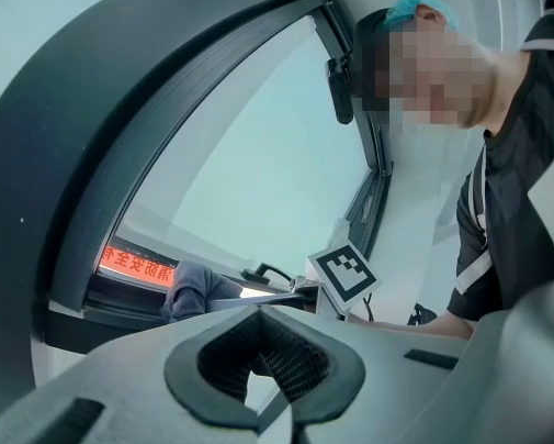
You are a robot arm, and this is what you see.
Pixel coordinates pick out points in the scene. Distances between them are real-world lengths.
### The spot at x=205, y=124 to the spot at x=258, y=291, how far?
47.9 centimetres.

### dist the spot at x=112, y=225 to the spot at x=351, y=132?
80.7 centimetres.

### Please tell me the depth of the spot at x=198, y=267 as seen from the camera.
17.2 centimetres.

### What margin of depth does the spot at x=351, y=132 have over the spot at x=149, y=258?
39.7 centimetres.

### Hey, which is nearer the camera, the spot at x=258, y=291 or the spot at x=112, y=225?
The spot at x=112, y=225.

